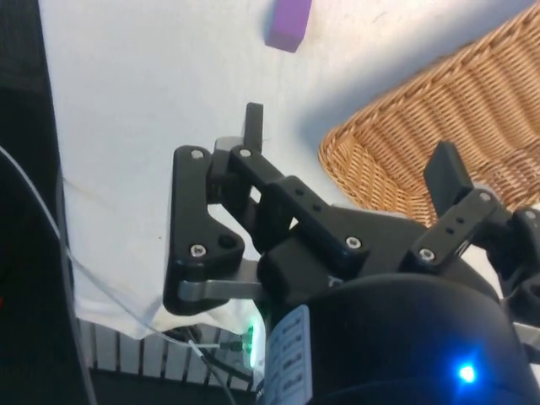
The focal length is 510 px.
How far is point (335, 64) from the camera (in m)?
0.49
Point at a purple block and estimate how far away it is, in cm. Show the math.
Pixel: (291, 24)
Opposite edges: (273, 18), (306, 27)
Size in pixels = √((306 - 273)² + (27 - 18)²) = 34 px
True size ≈ 2.9 cm
Depth = focal length × true size / size in pixels = 510 × 2.9 / 34 = 43.5 cm
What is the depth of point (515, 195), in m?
0.53
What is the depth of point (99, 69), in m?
0.51
